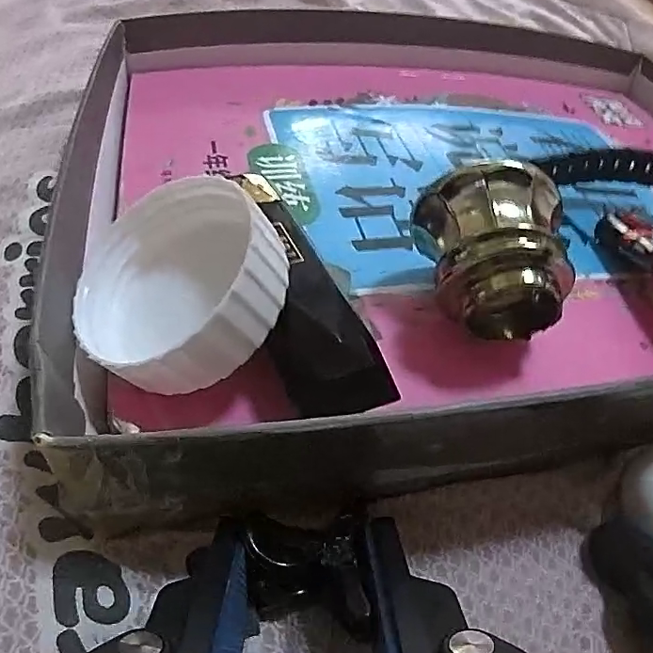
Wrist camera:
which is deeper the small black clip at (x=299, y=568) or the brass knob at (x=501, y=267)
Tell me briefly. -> It's the brass knob.
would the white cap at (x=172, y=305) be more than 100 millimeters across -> nope
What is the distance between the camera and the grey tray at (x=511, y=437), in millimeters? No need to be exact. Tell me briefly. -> Roughly 117 millimeters from the viewpoint.
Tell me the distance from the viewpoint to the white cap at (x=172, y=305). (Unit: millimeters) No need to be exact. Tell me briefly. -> Roughly 117 millimeters from the viewpoint.
